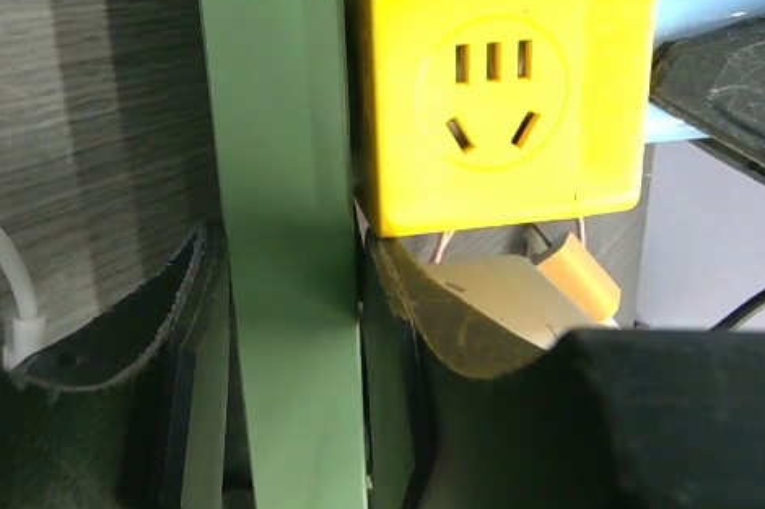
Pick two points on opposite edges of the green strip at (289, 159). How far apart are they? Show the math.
Physical size ≈ 2.6 cm
Edges: (219, 164), (349, 155)
Size in pixels = sqrt((349 - 219)^2 + (164 - 155)^2) = 130 px
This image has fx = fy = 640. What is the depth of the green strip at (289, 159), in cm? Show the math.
Depth = focal length * physical size / size in pixels = 640 * 2.6 / 130 = 12.8 cm
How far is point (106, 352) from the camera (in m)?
0.077
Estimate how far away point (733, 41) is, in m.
0.149
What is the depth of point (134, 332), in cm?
8.5
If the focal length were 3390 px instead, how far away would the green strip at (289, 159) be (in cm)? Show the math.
Depth = focal length * physical size / size in pixels = 3390 * 2.6 / 130 = 67.8 cm
